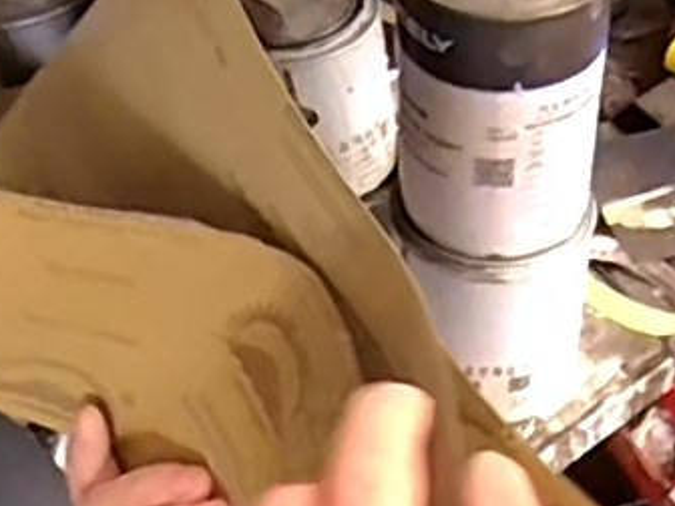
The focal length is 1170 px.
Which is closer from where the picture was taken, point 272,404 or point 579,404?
point 272,404

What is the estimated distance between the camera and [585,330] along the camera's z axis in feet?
2.322

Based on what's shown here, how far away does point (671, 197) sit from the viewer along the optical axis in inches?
29.51

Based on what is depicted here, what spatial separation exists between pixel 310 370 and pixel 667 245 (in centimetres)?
44.6

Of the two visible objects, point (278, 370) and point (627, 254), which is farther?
point (627, 254)

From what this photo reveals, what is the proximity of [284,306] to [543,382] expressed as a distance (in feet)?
1.120

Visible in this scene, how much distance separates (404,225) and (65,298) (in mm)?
259

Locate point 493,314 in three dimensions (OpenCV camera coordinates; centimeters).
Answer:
(8.2, 3.2, 61.2)

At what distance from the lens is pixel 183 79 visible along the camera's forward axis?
35.8cm

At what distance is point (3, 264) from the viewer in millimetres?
351

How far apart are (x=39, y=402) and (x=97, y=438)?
0.093 ft

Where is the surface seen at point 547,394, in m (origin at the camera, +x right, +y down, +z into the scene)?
(0.119, 0.080, 0.658)

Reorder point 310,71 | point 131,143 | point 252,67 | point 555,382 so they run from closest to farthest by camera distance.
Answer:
point 252,67
point 131,143
point 555,382
point 310,71

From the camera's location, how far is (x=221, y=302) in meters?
0.360

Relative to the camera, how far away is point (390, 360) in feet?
1.055

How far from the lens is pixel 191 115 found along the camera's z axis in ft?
1.171

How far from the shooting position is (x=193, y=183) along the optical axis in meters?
0.365

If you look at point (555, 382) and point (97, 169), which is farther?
point (555, 382)

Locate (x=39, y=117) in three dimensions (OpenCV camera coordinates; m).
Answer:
(-0.101, -0.047, 0.414)

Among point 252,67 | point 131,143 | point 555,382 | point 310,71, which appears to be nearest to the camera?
point 252,67

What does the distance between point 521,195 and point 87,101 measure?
0.228 metres

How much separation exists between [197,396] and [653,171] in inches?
18.71

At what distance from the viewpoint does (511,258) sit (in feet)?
1.880
